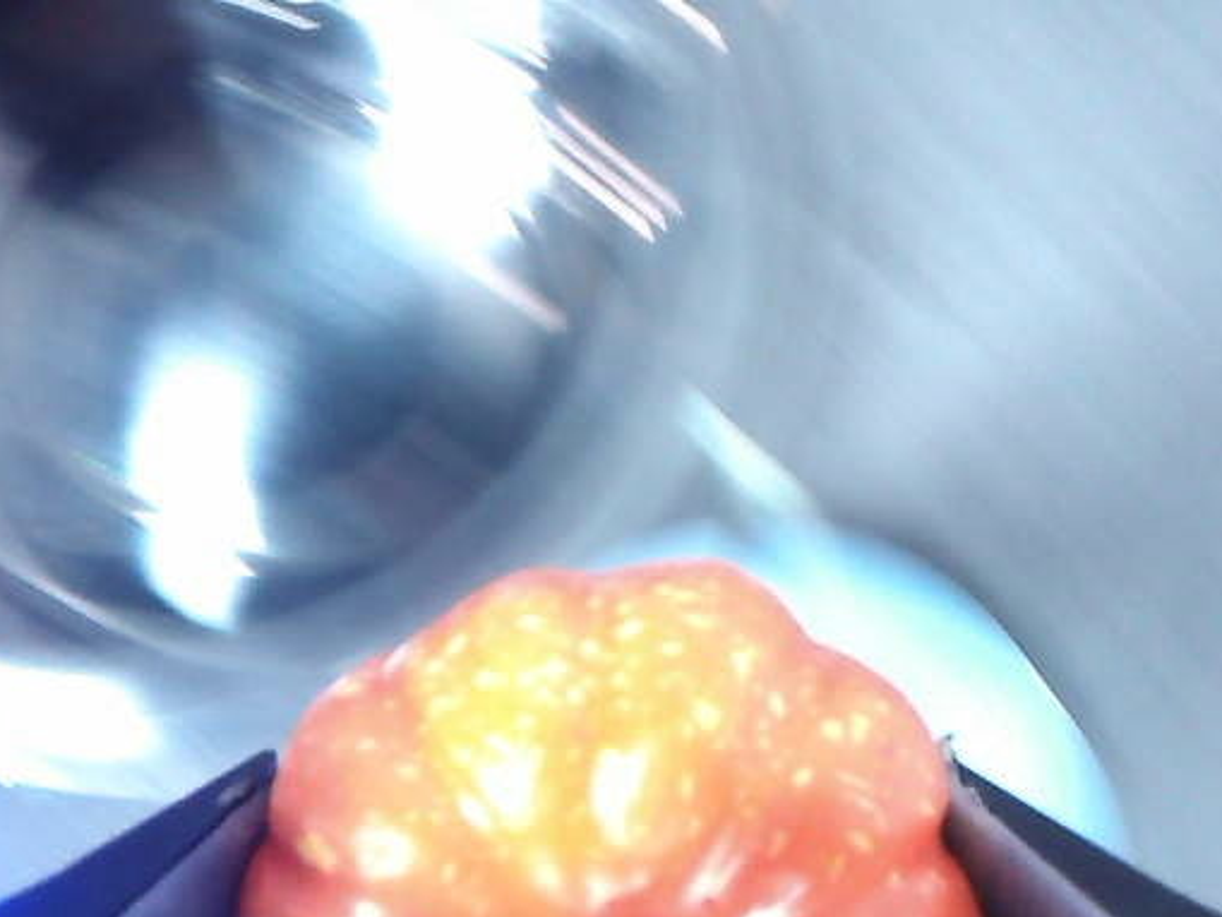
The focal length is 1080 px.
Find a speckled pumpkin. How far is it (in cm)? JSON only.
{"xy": [611, 841], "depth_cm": 10.5}
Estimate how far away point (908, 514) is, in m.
0.358
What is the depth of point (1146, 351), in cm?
36.8
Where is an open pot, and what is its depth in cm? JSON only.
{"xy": [277, 387], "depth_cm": 32.1}
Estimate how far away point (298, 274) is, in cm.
31.7
